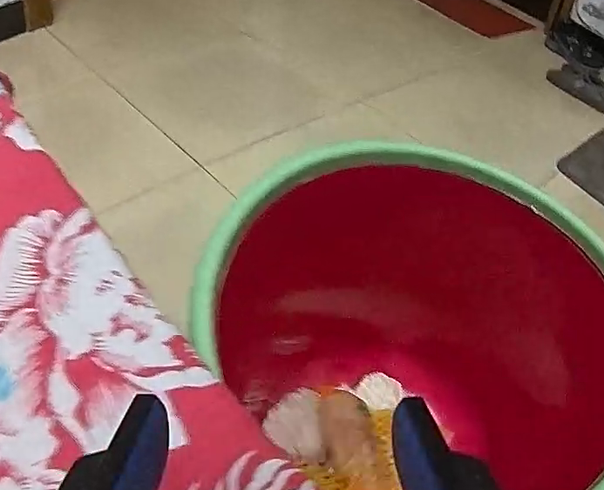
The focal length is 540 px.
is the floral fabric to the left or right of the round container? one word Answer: Left
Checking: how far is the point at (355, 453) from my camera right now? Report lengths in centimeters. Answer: 37 cm from the camera.
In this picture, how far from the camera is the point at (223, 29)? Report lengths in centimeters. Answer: The depth is 163 cm.
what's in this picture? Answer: A wrist-camera view of a green-rimmed bin with a red inside and a few items at the bottom, next to a red and white floral cloth on a tiled floor, with two dark gripper fingers at the bottom edge.
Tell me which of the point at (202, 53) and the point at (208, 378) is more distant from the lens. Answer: The point at (202, 53), I'd say.
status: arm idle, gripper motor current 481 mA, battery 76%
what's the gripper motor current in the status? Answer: The gripper motor current is 481 mA.
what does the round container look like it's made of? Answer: Probably plastic
